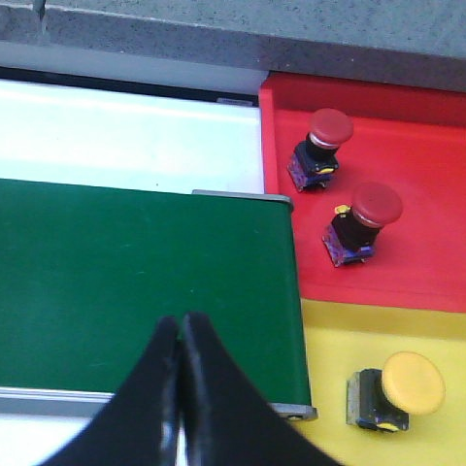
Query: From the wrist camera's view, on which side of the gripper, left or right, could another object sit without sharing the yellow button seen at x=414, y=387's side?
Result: left
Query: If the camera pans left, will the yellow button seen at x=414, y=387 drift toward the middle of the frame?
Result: no
